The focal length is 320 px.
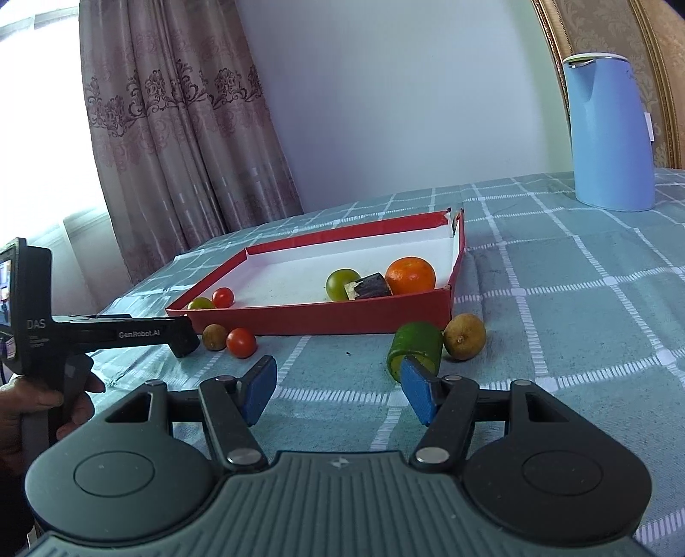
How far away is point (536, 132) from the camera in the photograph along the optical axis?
0.826m

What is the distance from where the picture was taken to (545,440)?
5.3cm

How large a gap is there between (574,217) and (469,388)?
384 millimetres

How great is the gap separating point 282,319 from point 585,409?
234 millimetres

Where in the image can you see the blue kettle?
(608, 133)

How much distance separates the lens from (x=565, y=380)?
0.473 ft

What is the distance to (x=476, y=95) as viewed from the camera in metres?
0.877

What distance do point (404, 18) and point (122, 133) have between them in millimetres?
1111

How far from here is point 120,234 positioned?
2.809 feet

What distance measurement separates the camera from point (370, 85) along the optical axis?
1.054 meters

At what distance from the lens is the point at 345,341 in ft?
0.826

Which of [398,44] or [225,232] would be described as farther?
[225,232]

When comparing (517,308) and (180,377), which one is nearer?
(517,308)

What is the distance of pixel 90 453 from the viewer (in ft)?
0.147

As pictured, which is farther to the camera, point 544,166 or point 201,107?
point 201,107

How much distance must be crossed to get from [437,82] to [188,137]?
0.940 m

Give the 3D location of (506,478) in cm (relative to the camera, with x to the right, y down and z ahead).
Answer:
(3.1, 3.6, 4.6)

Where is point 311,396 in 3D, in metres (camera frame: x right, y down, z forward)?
(-0.019, 0.073, 0.204)
